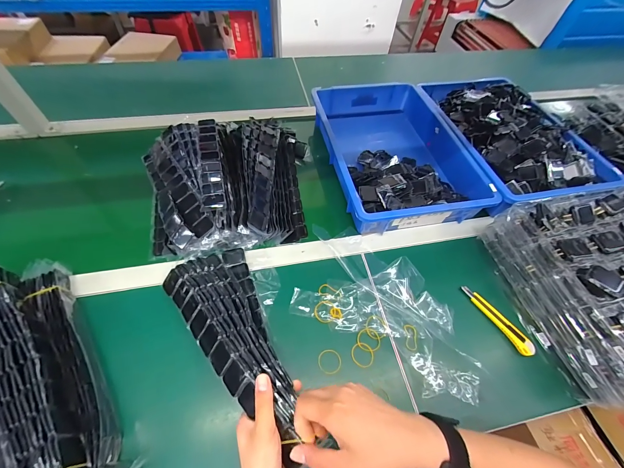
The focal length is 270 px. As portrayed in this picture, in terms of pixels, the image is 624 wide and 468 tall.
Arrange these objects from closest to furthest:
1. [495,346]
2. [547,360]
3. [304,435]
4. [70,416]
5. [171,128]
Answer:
[304,435] < [70,416] < [547,360] < [495,346] < [171,128]

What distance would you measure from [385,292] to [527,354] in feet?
0.75

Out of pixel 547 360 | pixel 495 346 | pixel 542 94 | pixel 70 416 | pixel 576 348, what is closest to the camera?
pixel 70 416

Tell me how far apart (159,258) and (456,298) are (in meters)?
0.60

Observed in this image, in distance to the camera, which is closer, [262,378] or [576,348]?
[262,378]

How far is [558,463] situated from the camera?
279 millimetres

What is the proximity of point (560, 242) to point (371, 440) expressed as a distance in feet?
1.34

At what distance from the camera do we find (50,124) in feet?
2.16

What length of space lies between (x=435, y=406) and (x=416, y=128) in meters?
0.64

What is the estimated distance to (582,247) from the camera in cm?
42.0

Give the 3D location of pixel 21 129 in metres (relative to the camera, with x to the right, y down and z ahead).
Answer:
(-0.686, -0.247, 0.650)

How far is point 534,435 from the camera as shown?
63.8cm

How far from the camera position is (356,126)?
29.72 inches

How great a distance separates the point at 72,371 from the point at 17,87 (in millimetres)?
635

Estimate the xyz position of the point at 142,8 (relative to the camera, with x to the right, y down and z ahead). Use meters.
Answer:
(-0.723, -0.962, 1.172)

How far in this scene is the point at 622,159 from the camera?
0.65 m

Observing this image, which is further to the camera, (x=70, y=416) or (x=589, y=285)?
(x=589, y=285)

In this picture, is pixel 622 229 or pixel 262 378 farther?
pixel 622 229

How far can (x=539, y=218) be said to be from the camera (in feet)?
1.46

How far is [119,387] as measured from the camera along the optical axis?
1.266 feet

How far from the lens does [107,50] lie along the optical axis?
143.2 cm

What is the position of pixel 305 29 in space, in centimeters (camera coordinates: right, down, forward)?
(-2.8, -90.9, 122.4)

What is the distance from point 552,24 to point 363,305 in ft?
5.72
